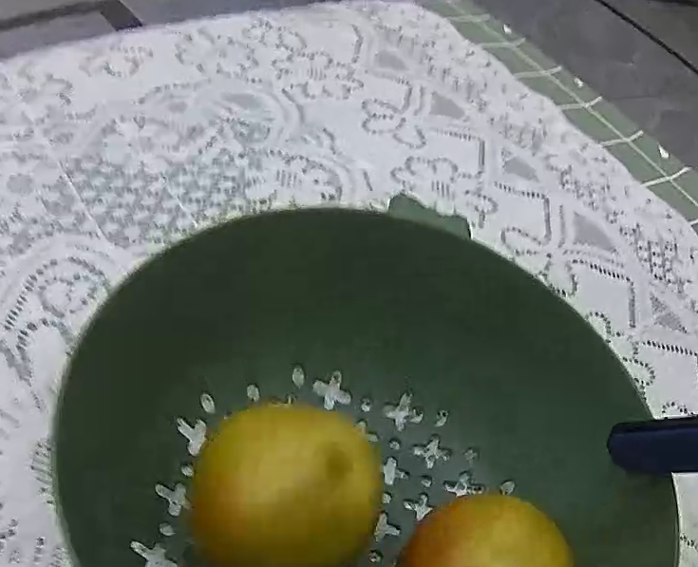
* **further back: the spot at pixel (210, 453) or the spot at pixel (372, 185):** the spot at pixel (372, 185)
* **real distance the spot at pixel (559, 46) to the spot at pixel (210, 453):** 1848 millimetres
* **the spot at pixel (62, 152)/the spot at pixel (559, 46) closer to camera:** the spot at pixel (62, 152)
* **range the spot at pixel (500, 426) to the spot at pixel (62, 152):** 286 millimetres
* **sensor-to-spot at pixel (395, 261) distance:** 277 millimetres
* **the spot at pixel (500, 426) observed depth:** 290 millimetres
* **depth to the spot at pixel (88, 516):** 180 millimetres
